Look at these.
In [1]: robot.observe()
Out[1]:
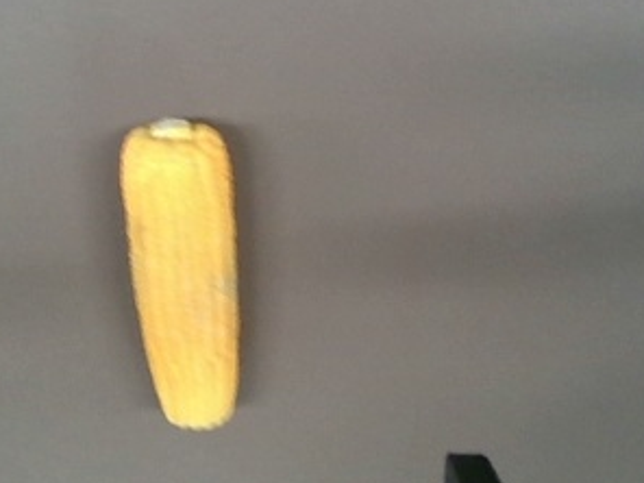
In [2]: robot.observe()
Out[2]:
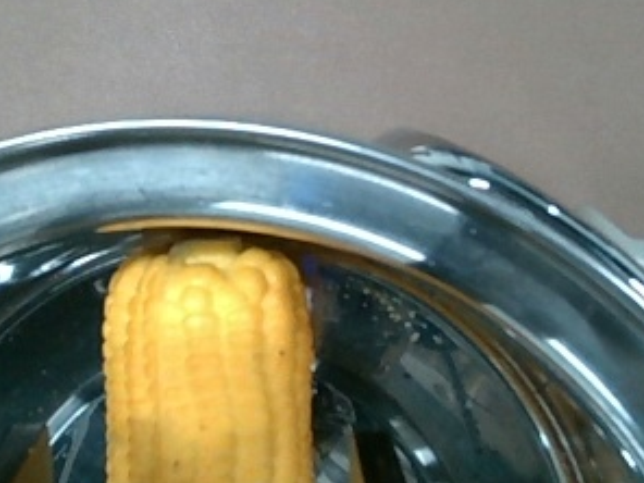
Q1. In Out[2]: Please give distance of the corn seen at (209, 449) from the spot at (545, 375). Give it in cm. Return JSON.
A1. {"estimate_cm": 6.6}

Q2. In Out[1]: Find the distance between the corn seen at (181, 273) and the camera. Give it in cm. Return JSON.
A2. {"estimate_cm": 39.0}

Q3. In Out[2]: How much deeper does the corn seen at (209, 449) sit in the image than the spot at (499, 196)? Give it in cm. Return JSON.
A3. {"estimate_cm": 2.4}

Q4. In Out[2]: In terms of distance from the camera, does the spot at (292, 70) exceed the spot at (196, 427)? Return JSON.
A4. {"estimate": true}

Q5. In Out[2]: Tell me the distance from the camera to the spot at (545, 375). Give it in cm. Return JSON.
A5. {"estimate_cm": 16.2}

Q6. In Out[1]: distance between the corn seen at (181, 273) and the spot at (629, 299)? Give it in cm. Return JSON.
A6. {"estimate_cm": 23.4}

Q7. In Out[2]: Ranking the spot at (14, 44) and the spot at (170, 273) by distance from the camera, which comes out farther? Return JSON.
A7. {"estimate": "spot at (14, 44)"}

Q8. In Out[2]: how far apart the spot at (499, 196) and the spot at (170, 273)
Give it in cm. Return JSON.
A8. {"estimate_cm": 6.7}

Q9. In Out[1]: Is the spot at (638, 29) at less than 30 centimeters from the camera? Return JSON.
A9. {"estimate": false}

